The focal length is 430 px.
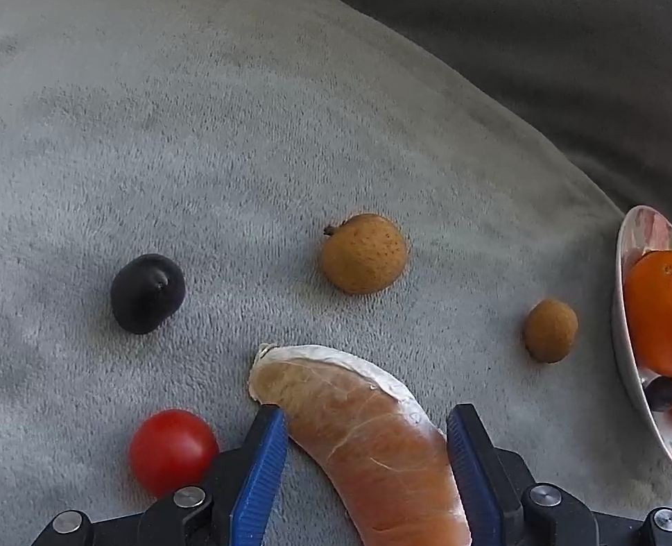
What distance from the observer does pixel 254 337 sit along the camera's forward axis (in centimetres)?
13.0

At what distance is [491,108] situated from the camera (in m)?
0.228

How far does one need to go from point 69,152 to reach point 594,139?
12.46 inches

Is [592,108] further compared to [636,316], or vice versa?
[592,108]

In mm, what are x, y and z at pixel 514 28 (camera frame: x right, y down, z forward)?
(108, -157, 221)

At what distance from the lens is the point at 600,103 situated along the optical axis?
0.236 m

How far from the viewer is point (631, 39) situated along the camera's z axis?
0.622 ft

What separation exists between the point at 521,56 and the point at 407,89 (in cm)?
10.3

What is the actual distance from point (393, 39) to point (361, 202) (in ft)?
0.374

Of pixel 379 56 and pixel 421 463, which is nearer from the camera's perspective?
pixel 421 463

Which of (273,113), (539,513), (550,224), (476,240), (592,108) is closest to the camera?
(539,513)

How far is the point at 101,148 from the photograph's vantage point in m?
0.129

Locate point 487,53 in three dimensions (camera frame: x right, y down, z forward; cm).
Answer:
(9.6, -14.6, 24.2)

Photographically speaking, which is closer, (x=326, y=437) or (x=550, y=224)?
(x=326, y=437)

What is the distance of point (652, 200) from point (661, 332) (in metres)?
0.172

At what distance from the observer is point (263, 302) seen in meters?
0.135

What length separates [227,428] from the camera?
117mm

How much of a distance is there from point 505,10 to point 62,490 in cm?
30.9

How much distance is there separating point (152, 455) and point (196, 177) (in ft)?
0.298

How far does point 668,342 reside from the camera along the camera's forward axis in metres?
0.167

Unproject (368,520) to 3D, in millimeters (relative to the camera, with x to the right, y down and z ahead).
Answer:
(9, 76, 115)

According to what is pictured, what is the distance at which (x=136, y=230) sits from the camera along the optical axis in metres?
0.125

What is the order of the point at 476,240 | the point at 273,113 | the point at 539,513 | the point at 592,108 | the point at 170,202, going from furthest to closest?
the point at 592,108 → the point at 476,240 → the point at 273,113 → the point at 170,202 → the point at 539,513
